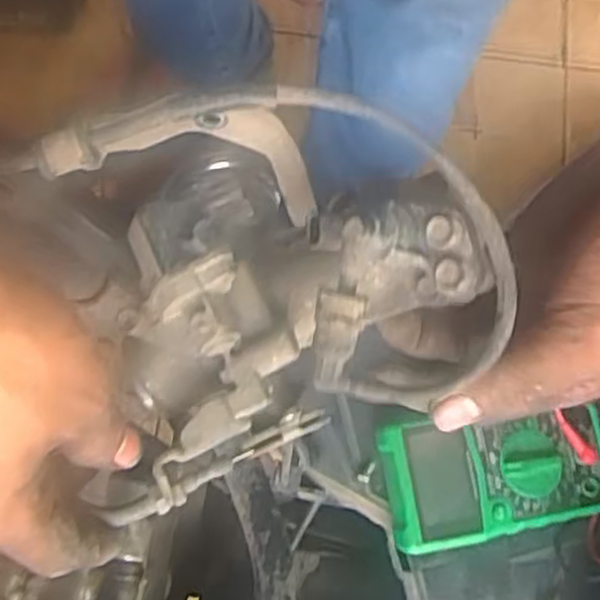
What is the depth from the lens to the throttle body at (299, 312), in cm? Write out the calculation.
Edge pixels: (36, 148), (511, 333)
Real size across the view ≈ 18.4 cm
Size in pixels = sqrt((511 - 36)^2 + (333 - 148)^2) = 510 px
Focal length ≈ 790 px
Depth = focal length * real size / size in pixels = 790 * 18.4 / 510 = 28.5 cm
